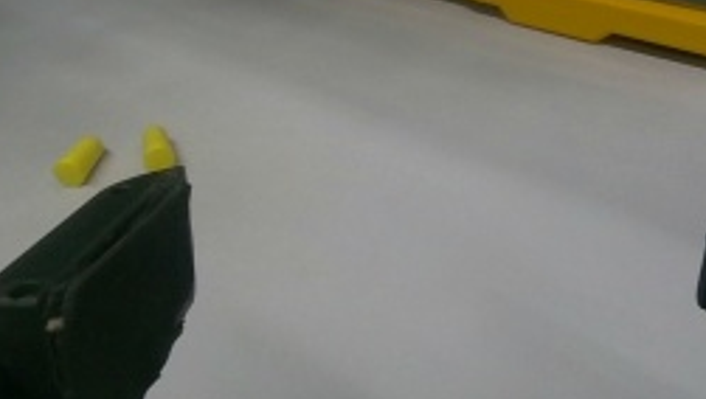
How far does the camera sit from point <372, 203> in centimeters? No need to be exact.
roughly 24 centimetres
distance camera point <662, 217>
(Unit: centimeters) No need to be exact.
roughly 22 centimetres
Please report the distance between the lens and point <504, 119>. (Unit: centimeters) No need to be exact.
roughly 27 centimetres
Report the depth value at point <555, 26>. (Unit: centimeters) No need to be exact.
roughly 33 centimetres
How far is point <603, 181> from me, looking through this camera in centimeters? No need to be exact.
roughly 24 centimetres
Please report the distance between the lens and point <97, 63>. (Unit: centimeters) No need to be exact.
roughly 34 centimetres
